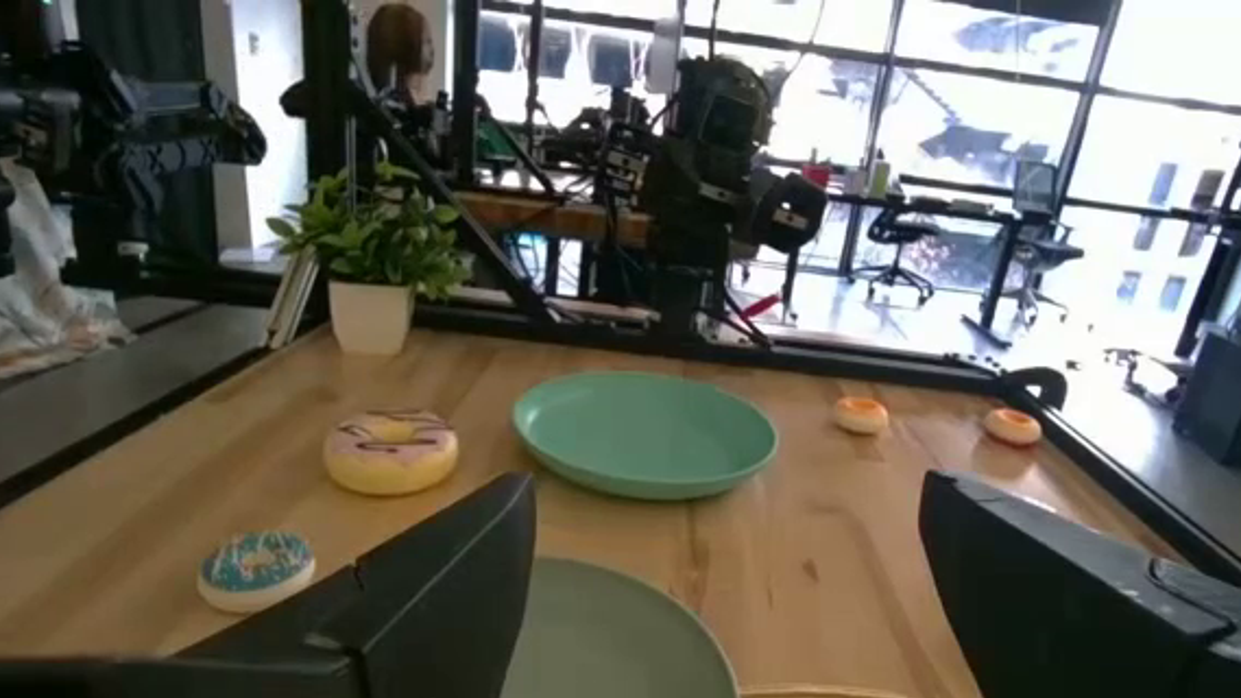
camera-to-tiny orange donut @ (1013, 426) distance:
64.6 cm
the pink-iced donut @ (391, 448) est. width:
7.8 cm
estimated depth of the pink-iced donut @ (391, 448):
43.7 cm
